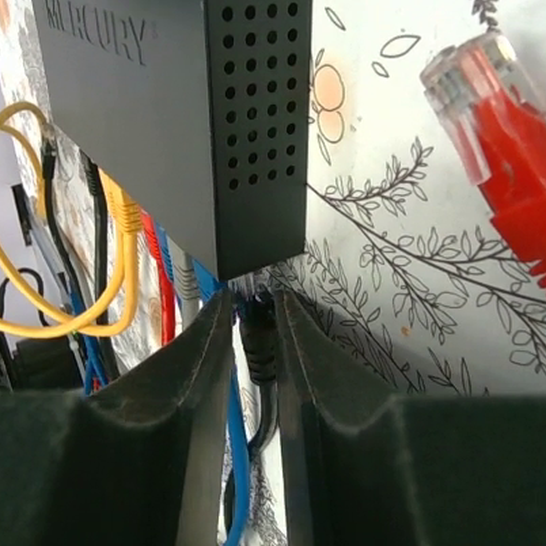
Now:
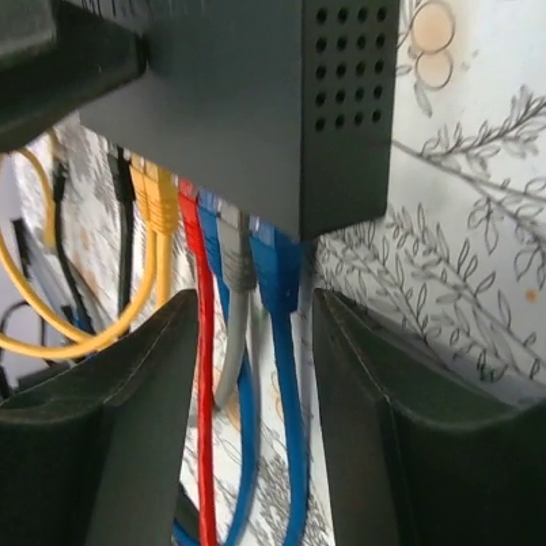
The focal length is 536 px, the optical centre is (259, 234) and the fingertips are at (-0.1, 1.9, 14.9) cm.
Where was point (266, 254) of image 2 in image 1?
[205, 275]
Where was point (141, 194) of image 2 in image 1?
[109, 195]
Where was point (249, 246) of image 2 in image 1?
[192, 264]
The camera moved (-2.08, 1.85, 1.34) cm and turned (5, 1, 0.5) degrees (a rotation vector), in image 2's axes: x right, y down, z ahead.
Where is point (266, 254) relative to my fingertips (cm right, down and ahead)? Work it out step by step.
In image 1: (205, 275)
Lens distortion: small
With the camera's turn undone = (205, 275) rotated by (-5, -1, -0.5) degrees = (195, 323)
Parallax in x = 195 − 266 = -71 px
Pixels from centre = 195 − 259 = -64 px
Depth = (focal length × move right − pixels from centre × move ahead) ÷ parallax = (536 × (-2.08) − (-64) × 1.34) ÷ (-71) = (-1114.88 − (-85.76)) ÷ (-71) = -1029.12 ÷ (-71) = 14.5 cm
Right of the camera = (x − centre x) × depth ÷ focal length = (266 − 259) × 14.5 ÷ 536 = 0.2 cm
Down from the camera = (y − centre y) × depth ÷ focal length = (254 − 234) × 14.5 ÷ 536 = 0.5 cm
Offset = (right, down, depth) − fingertips = (0.2, 0.5, 14.5) − (-0.1, 1.9, 14.9) = (0.3, -1.4, -0.4) cm
Would closing now pinch that exact spot? maybe
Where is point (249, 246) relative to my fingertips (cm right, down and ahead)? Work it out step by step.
In image 1: (192, 264)
Lens distortion: small
With the camera's turn undone = (192, 264) rotated by (-5, -1, -0.5) degrees = (182, 312)
Parallax in x = 182 − 249 = -67 px
Pixels from centre = 182 − 259 = -77 px
Depth = (focal length × move right − pixels from centre × move ahead) ÷ parallax = (536 × (-2.08) − (-77) × 1.34) ÷ (-67) = (-1114.88 − (-103.18)) ÷ (-67) = -1011.7 ÷ (-67) = 15.1 cm
Right of the camera = (x − centre x) × depth ÷ focal length = (249 − 259) × 15.1 ÷ 536 = -0.3 cm
Down from the camera = (y − centre y) × depth ÷ focal length = (246 − 234) × 15.1 ÷ 536 = 0.3 cm
Offset = (right, down, depth) − fingertips = (-0.3, 0.3, 15.1) − (-0.1, 1.9, 14.9) = (-0.2, -1.6, 0.2) cm
Would closing now pinch that exact spot? maybe
